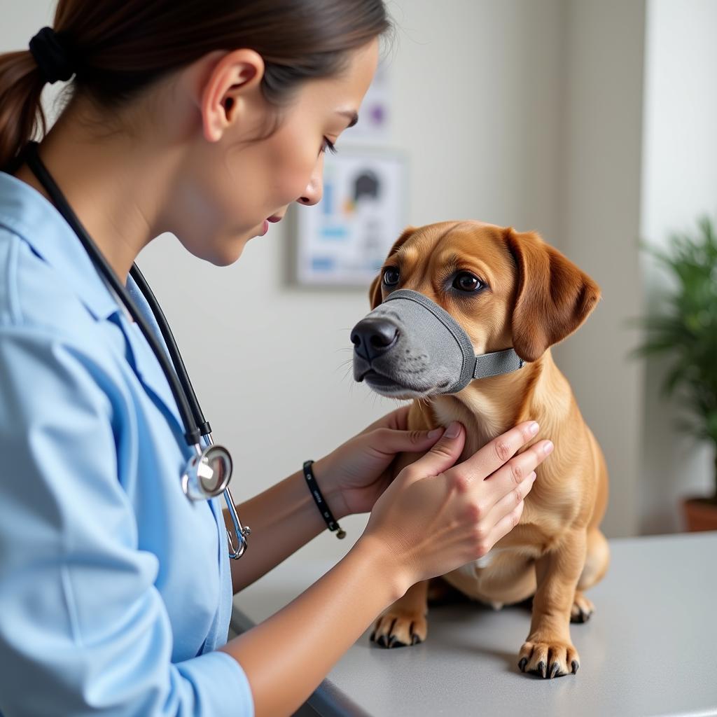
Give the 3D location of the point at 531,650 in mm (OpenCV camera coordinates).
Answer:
(226, 383, 1041)

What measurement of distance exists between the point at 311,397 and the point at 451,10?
72.3 inches

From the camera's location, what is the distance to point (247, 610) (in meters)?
1.26

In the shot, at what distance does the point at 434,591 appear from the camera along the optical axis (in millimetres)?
1305

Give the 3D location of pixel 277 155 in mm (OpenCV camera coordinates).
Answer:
(-82, -206, 803)

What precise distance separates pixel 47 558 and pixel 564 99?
3.76 m

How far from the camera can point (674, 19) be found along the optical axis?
10.8 ft

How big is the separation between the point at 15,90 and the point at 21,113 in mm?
22

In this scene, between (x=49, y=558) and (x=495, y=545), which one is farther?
(x=495, y=545)

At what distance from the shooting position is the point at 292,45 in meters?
0.76

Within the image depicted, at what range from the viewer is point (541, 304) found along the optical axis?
1161 millimetres

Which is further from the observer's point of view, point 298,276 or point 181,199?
point 298,276

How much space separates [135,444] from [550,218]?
11.4ft

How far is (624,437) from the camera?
343cm

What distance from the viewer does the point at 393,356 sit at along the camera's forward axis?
100 centimetres

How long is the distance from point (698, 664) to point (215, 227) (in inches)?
32.4

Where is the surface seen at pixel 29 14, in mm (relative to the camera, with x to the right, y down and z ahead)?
(-1214, -1268, 2924)

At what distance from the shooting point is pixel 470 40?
11.9ft

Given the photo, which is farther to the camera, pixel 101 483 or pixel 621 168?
pixel 621 168

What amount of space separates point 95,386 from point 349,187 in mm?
2887

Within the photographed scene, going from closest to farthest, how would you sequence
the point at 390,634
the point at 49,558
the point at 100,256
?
the point at 49,558, the point at 100,256, the point at 390,634

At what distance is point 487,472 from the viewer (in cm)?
100

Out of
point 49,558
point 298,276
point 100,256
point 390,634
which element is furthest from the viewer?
point 298,276
